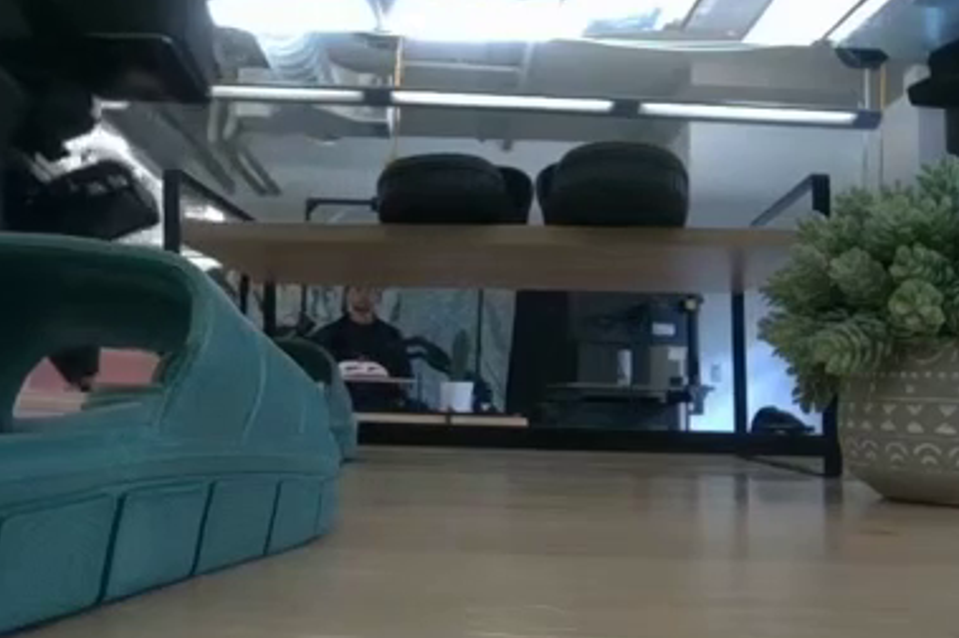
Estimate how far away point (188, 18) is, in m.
0.285
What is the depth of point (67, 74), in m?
0.308
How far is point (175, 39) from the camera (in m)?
0.276
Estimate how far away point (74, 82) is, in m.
0.312
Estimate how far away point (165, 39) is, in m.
0.273
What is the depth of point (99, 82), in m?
0.304
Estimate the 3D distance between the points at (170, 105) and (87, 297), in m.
0.086
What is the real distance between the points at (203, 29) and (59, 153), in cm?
7.3
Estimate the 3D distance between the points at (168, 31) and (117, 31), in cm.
1.6
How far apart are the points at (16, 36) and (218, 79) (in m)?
0.078
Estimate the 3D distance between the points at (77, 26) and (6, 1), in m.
0.023
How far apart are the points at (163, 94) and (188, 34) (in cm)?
3.6
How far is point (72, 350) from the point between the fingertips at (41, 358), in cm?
2.8
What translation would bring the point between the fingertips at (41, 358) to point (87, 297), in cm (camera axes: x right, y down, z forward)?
-0.1, -2.1, 3.5
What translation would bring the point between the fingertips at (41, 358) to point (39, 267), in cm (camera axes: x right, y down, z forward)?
-2.2, -3.2, 4.1
